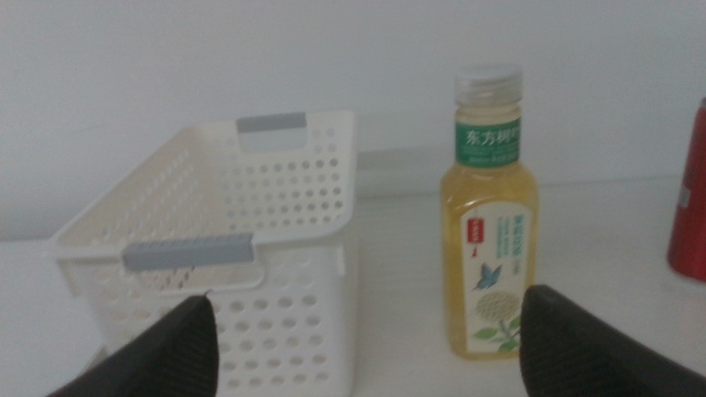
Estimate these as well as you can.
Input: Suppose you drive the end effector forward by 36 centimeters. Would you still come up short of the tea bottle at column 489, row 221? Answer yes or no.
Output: no
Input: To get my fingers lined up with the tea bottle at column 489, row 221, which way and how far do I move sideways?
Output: right: 8.0 centimeters
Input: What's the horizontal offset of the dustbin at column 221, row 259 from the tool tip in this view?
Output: left: 7.6 centimeters
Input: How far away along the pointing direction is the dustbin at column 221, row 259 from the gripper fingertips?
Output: 14.2 centimeters
